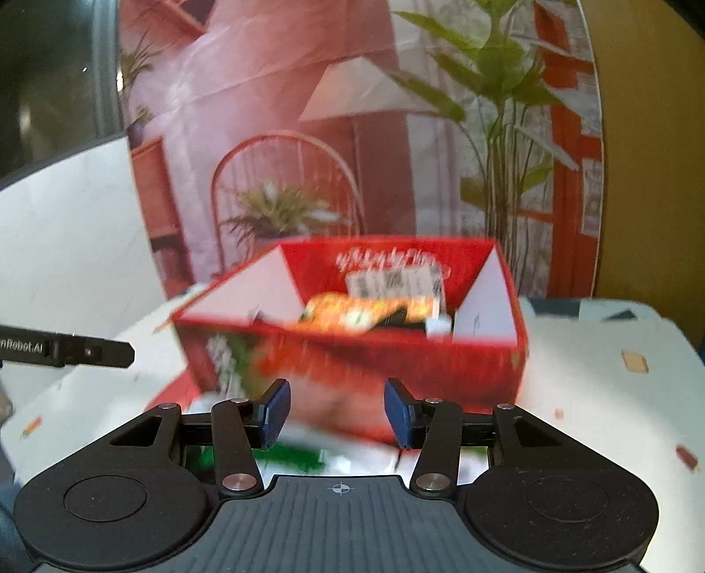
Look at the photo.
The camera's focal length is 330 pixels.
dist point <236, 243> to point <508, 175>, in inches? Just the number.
26.4
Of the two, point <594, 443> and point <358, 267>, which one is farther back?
point <358, 267>
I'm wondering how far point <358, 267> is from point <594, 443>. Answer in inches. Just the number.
14.1
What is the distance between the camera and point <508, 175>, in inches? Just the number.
20.5
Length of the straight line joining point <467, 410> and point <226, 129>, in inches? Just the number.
30.8
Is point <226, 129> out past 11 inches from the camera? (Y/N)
Y
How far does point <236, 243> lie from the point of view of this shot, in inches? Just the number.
33.0
